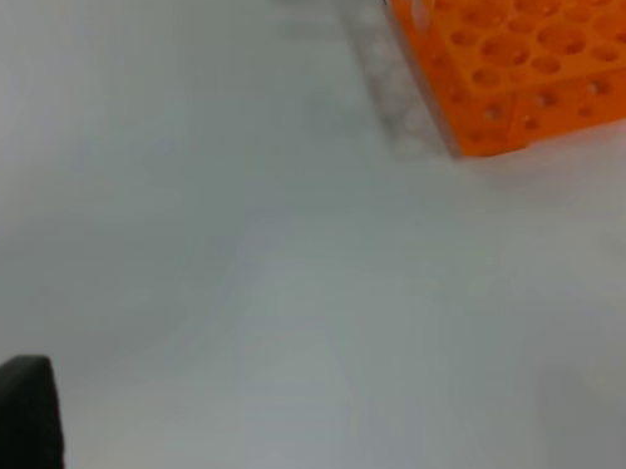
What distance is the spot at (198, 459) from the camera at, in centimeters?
33.4
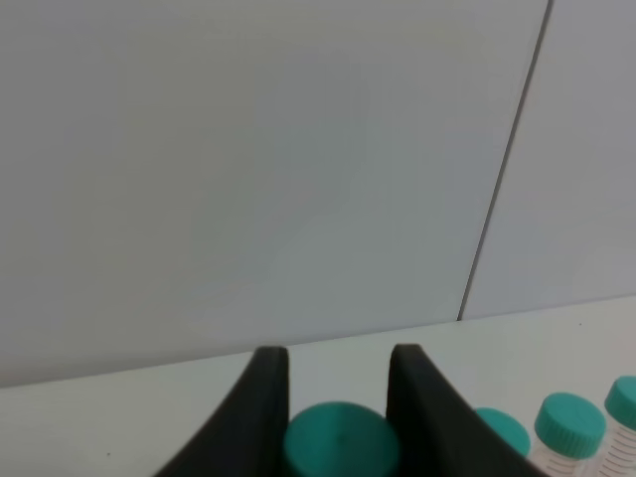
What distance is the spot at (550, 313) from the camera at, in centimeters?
52.2
